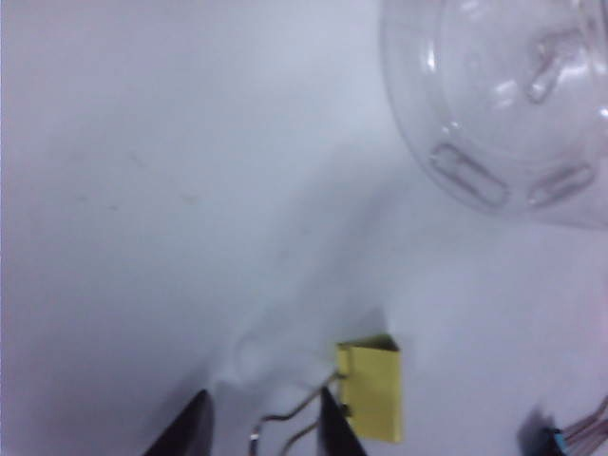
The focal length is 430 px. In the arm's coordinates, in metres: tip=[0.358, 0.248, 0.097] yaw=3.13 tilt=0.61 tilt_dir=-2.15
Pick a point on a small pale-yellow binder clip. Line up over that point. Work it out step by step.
Small pale-yellow binder clip: at (368, 361)
Where the gripper would land: (255, 371)
Error right in the image: about 0.027 m
Error up in the image: about 0.002 m
Image right, in the arm's axes = (cos(yaw), sin(yaw)) = (cos(3.13), sin(3.13)) = (-1.000, 0.012)
Image up, in the arm's axes = (-sin(yaw), cos(yaw)) = (-0.012, -1.000)
Move = error right * image right + error up * image up = 0.027 * (-1.000, 0.012) + 0.002 * (-0.012, -1.000) = (-0.027, -0.002) m
Goal = tip + move = (0.358, 0.248) + (-0.027, -0.002) = (0.331, 0.246) m
Distance to move = sqrt((-0.027)^2 + (-0.002)^2) = 0.027 m
Lined up before the move (within 0.02 m)? 0.027 >= 0.02, so no
